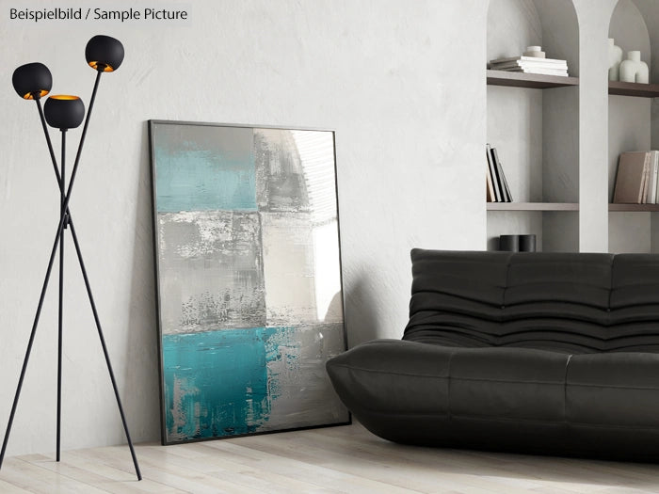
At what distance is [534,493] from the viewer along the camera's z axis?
350 centimetres

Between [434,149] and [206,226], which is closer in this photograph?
[206,226]

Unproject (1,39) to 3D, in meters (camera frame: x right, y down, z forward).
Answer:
(-1.35, -0.85, 4.20)

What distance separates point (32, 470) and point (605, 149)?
13.0 ft

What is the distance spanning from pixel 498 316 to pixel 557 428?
0.84 m

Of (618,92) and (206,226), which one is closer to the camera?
(206,226)

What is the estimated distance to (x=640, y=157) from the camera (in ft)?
21.1

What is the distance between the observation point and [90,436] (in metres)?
4.42

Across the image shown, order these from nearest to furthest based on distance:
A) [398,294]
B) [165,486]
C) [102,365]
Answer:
[165,486]
[102,365]
[398,294]

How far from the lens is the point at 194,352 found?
4.57 meters

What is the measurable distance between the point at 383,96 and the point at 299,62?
533 millimetres

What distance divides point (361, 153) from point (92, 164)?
143 cm

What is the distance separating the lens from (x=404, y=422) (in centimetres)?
420

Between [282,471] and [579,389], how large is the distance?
1169mm

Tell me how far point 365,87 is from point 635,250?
2.56 m

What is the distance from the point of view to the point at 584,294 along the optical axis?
4492 mm

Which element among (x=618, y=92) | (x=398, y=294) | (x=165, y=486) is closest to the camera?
(x=165, y=486)

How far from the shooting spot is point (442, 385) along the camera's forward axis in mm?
4094

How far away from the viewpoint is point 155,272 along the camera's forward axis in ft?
14.8

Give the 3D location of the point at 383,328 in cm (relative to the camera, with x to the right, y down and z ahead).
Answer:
(28, 42, 528)

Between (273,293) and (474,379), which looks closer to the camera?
(474,379)

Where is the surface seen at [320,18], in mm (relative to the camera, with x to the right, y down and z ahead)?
(-44, -1129, 5039)

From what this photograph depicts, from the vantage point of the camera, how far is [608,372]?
385 cm
